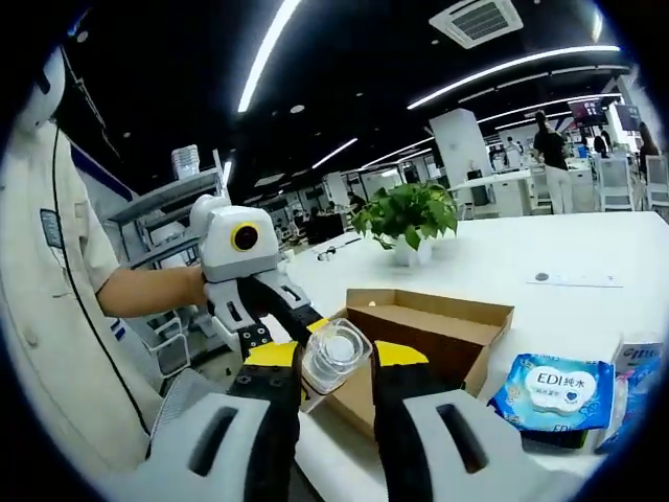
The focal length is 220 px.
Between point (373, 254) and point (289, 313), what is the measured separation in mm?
904

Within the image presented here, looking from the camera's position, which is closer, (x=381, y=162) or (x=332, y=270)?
(x=332, y=270)

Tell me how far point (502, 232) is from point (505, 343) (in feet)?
2.038

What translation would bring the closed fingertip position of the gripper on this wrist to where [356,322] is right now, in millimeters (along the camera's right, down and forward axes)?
(31, 94, 288)

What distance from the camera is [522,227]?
0.654 m

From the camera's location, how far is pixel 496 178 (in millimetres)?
2511

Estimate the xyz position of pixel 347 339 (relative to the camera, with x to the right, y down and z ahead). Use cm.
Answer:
(0.6, 4.8, 10.8)

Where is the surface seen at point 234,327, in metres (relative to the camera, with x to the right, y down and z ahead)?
(-0.078, 0.063, 0.150)

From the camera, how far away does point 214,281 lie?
0.598ft

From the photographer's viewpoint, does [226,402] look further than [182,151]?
No

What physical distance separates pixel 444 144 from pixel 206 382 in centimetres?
610.7

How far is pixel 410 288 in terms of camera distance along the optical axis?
604 millimetres

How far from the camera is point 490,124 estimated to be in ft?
14.507

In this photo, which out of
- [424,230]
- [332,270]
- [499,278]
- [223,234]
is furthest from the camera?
[332,270]

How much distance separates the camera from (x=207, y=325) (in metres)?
2.063

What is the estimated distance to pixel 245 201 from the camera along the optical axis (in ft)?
19.771

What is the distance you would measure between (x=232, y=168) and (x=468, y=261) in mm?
5138

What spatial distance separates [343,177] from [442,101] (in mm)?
3422

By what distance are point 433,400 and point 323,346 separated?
0.065 m

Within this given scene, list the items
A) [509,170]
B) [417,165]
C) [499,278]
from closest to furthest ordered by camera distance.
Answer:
[499,278], [509,170], [417,165]

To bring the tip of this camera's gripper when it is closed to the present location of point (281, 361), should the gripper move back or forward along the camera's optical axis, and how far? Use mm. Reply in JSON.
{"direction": "back", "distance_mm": 42}

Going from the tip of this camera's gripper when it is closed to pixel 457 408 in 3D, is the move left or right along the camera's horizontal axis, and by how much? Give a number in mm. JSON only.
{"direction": "right", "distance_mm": 26}

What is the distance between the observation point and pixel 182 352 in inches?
48.58

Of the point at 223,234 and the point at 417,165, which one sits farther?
the point at 417,165

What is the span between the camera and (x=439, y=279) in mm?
580

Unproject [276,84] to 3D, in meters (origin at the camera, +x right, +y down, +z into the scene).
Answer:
(-0.731, -2.017, 2.115)

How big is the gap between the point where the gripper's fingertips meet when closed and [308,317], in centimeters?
6.1
